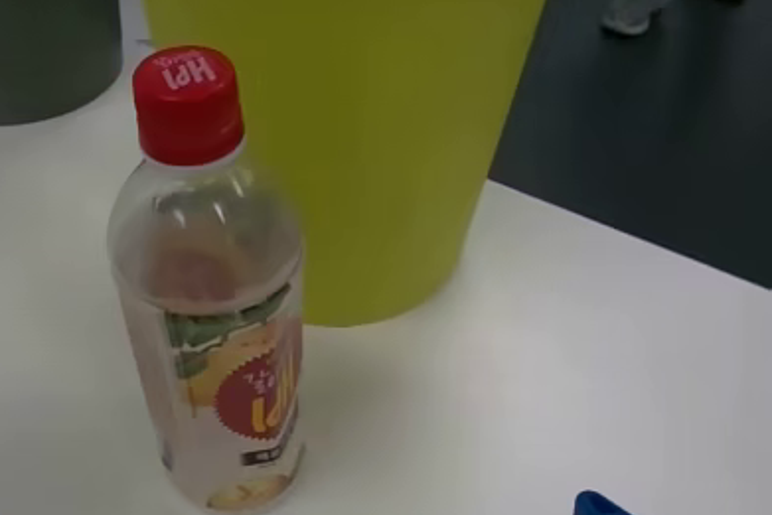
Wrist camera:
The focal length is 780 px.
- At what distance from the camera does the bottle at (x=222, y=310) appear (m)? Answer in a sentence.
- The camera is separated from the bottle at (x=222, y=310) by 0.25 meters.
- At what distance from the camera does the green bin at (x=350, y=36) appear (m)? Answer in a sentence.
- The camera is separated from the green bin at (x=350, y=36) by 0.29 meters.
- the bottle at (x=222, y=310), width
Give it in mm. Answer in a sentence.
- The real width of the bottle at (x=222, y=310) is roughly 63 millimeters.
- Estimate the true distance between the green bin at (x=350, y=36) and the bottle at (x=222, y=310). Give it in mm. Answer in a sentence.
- The real-world distance between the green bin at (x=350, y=36) and the bottle at (x=222, y=310) is approximately 115 millimeters.
